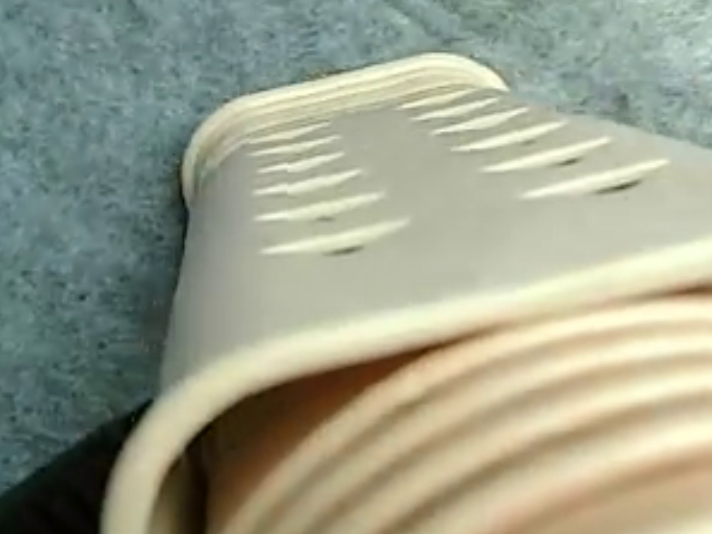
How far does the camera sit from the surface at (286, 108)?

22.6 centimetres

How far does the camera sit from the surface at (619, 1)?

23.5 centimetres

How far does the camera sit from the surface at (53, 125)?

23.0 centimetres

How far does the camera sit from the surface at (37, 1)?

22.4 centimetres

